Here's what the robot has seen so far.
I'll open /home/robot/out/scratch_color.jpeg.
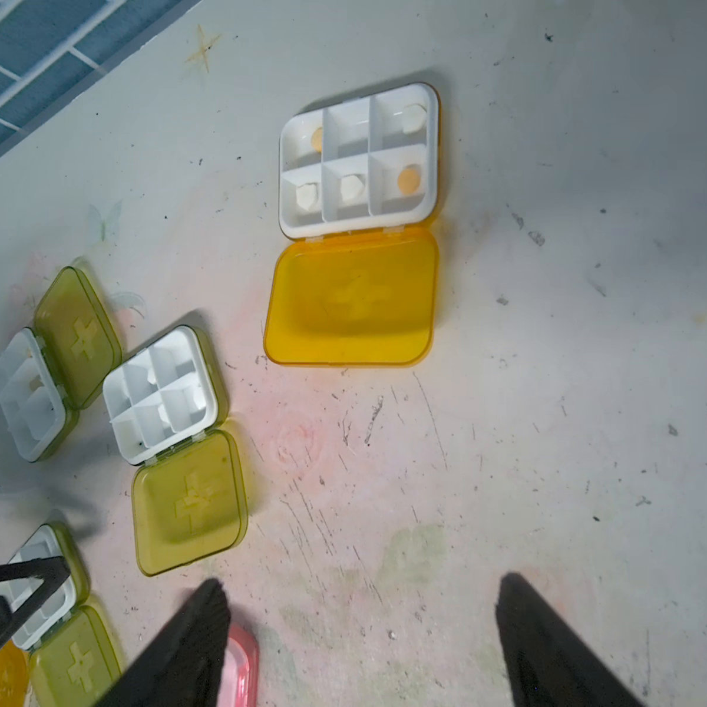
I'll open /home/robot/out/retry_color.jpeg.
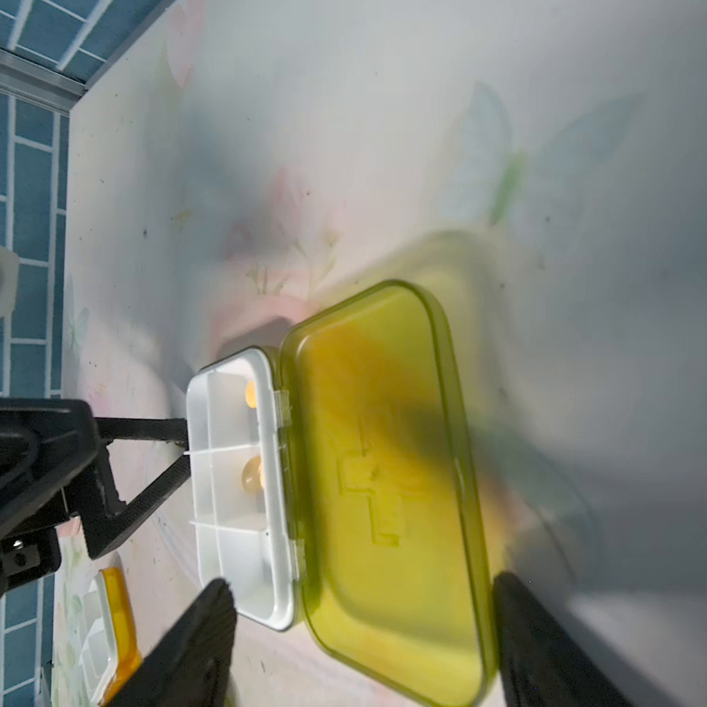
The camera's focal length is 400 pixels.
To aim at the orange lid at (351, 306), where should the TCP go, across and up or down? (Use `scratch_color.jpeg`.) Jog 0.1 inches to the left and 0.5 inches up.
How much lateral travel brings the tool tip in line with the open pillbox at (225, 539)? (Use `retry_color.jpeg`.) That's 1.9 inches to the left.
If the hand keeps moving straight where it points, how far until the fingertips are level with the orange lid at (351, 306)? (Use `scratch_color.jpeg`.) About 6.2 inches along the axis.
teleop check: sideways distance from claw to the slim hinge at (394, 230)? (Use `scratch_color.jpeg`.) That's 0.9 inches to the right.
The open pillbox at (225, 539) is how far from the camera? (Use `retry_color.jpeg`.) The open pillbox at (225, 539) sits about 5.8 inches away.
